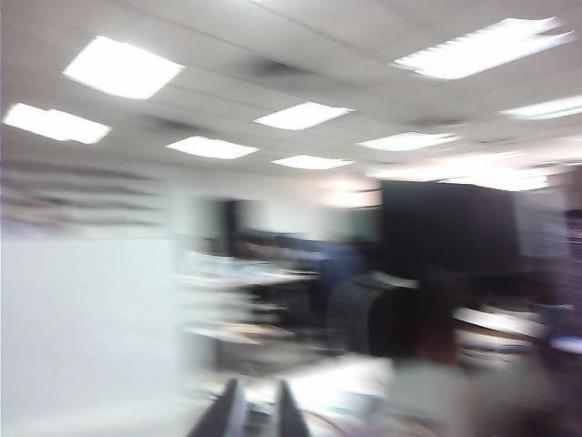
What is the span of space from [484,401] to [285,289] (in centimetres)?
275.5

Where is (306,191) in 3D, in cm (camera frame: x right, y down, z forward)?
(11.8, -46.0, 676.5)

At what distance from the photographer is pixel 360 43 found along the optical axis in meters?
3.47

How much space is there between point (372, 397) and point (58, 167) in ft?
19.13

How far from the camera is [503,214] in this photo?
1.19 meters

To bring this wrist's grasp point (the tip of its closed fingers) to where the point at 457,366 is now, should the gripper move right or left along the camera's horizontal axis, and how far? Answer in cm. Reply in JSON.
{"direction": "right", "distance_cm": 36.7}

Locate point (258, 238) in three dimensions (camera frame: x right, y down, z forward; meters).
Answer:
(-0.439, 0.202, 4.506)

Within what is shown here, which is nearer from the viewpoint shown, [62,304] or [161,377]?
[62,304]

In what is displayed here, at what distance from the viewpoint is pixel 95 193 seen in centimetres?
557.9

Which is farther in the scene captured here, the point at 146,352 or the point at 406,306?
the point at 406,306

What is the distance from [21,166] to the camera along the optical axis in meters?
5.25

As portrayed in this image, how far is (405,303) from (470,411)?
25.6 centimetres

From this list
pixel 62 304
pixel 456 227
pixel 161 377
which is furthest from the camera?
pixel 456 227

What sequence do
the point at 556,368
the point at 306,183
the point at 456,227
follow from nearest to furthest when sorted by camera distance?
the point at 556,368 → the point at 456,227 → the point at 306,183

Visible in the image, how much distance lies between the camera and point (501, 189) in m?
1.19

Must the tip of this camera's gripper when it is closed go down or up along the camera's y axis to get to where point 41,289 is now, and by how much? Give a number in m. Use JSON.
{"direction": "down", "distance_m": 0.051}

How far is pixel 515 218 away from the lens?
3.969ft

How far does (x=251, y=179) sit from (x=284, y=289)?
3.23m

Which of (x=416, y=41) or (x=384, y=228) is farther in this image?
(x=416, y=41)

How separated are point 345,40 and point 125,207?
384.2 centimetres

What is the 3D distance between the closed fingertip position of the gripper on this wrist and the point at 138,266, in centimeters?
53.5

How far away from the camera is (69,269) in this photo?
539 millimetres

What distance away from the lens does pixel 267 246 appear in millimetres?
4469

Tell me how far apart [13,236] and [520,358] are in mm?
1034

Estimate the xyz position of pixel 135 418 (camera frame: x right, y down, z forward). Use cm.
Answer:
(-22.5, 27.3, 57.1)

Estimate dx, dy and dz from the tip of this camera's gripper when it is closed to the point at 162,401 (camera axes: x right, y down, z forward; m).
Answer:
(-0.185, 0.222, 0.497)

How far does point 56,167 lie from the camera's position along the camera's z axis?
539.6 centimetres
